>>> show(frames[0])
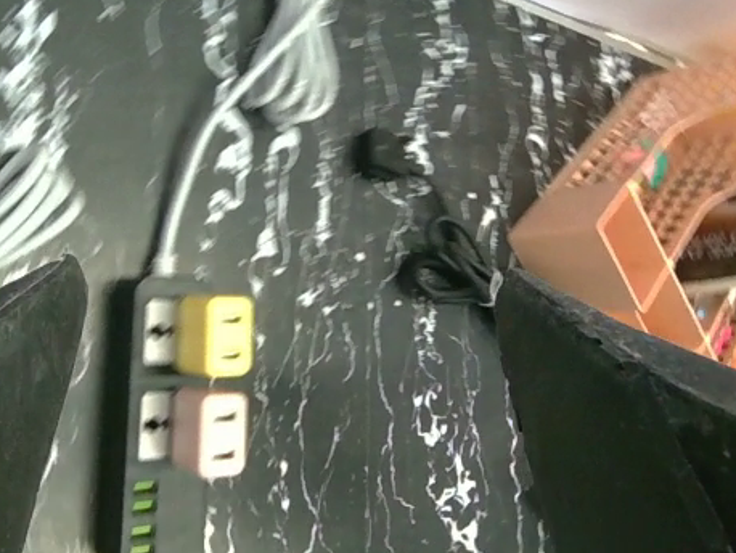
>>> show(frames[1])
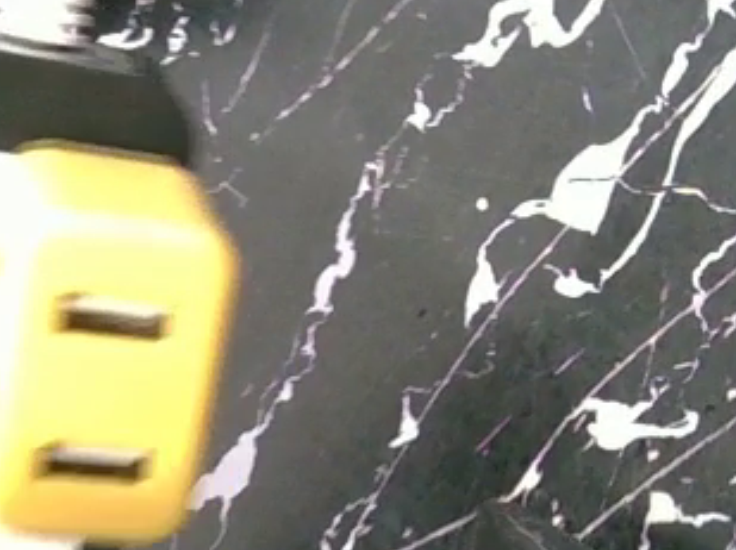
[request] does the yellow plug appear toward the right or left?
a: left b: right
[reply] a
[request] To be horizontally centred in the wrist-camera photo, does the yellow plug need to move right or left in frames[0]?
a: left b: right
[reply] b
